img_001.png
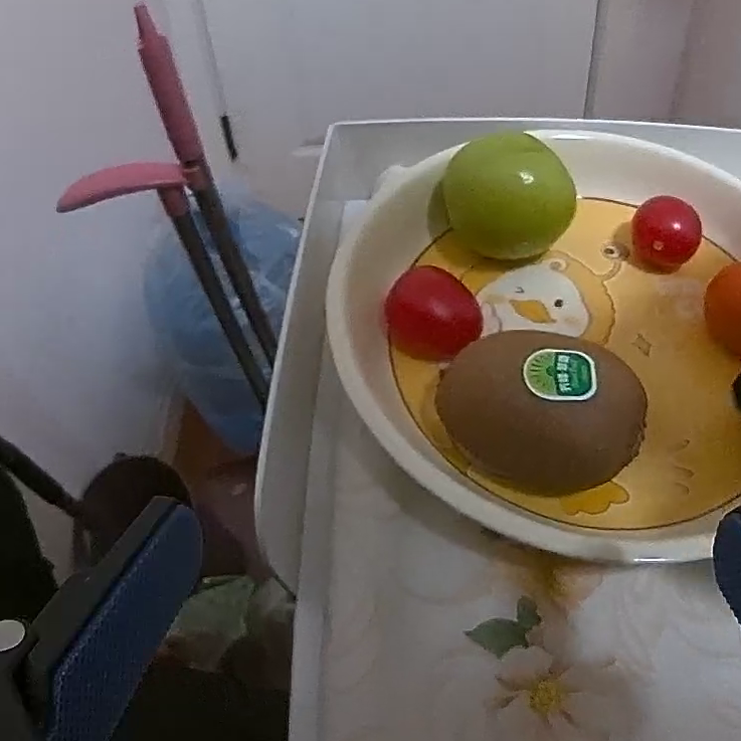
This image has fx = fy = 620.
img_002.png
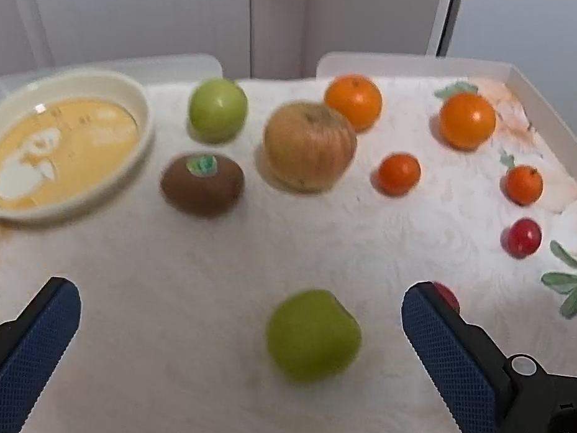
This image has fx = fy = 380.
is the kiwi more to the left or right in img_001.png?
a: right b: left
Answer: a: right
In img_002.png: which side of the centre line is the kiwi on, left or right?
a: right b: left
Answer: b: left
